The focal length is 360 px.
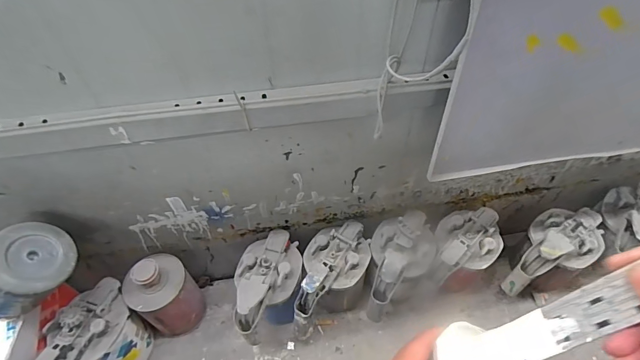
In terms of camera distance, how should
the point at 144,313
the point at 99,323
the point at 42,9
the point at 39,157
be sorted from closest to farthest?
the point at 42,9
the point at 39,157
the point at 99,323
the point at 144,313

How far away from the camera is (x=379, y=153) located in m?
0.551

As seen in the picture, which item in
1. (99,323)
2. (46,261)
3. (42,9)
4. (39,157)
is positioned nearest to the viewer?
(42,9)

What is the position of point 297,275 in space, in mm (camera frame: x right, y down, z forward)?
(-39, 164, 620)

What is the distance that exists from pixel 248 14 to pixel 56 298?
57.0 cm

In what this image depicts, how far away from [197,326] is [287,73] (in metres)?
0.534

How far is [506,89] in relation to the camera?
40.0 cm

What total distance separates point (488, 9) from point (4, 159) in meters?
0.523

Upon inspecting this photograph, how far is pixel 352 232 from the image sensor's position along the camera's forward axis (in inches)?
25.39

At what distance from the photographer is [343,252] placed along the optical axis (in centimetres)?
61.8

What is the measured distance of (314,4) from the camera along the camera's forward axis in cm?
36.3

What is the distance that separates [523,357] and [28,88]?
1.756 feet

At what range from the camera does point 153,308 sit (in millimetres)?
584

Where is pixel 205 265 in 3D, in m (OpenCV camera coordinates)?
(-0.228, 0.169, 0.715)

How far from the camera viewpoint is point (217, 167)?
500mm

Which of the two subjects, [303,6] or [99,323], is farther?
[99,323]

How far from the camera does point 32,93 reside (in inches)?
15.13

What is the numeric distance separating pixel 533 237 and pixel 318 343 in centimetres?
44.3

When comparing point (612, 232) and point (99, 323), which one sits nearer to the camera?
point (99, 323)

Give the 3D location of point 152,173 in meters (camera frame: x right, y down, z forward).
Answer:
(-0.229, -0.009, 0.493)

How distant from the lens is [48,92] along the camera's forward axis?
0.386 metres

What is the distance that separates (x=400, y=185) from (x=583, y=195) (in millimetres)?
408

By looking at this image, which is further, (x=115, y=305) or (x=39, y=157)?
(x=115, y=305)
